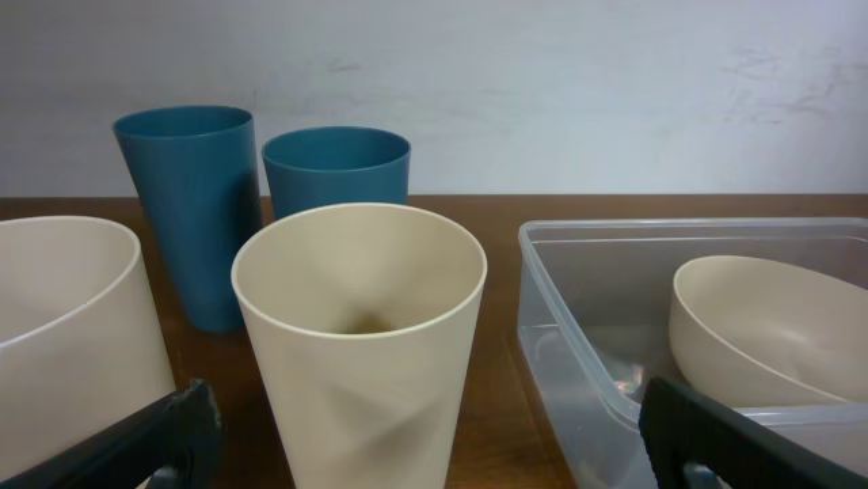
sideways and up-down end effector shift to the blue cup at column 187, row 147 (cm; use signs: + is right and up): -15.8, 0.6
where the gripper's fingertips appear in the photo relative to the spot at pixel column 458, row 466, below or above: above
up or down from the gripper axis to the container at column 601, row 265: down
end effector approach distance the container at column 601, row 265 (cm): 24.5
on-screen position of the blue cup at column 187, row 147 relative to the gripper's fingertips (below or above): above
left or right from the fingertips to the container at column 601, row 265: right
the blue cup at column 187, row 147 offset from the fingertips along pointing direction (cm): 20.7
